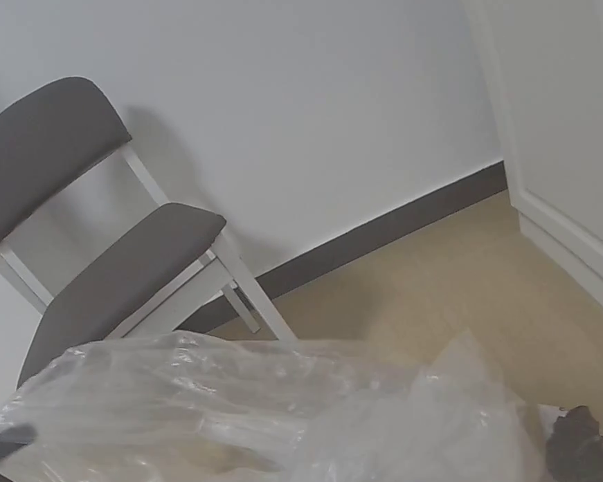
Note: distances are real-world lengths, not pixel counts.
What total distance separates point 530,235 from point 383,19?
59.8 cm

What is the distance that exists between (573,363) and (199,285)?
2.070 ft

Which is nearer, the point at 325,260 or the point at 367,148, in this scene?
the point at 367,148

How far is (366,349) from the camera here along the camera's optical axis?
0.740 metres

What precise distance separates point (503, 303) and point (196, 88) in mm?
820

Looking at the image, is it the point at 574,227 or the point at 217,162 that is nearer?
the point at 574,227

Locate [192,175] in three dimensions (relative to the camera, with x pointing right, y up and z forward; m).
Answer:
(-0.271, 0.170, 0.890)

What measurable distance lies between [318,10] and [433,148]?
0.436 m

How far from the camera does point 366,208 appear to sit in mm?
980

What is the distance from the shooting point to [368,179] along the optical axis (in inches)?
37.07

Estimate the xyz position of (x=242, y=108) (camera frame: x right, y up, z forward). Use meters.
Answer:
(-0.136, 0.312, 0.836)

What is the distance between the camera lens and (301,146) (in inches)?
35.03

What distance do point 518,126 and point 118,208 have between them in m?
0.935

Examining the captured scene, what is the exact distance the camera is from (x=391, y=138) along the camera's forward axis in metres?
0.898

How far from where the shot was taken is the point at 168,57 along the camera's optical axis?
0.763 m

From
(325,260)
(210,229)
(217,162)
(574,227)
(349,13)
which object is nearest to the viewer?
(210,229)

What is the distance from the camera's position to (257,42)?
77.4cm

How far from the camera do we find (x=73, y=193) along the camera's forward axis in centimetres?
86.3

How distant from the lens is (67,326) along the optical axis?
1.552ft

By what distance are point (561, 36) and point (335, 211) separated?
66.7 cm

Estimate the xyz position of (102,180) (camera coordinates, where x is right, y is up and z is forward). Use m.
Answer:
(-0.506, 0.173, 0.862)

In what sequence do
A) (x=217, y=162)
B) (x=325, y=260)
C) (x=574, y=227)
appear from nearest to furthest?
(x=574, y=227) → (x=217, y=162) → (x=325, y=260)

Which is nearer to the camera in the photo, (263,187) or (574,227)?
(574,227)
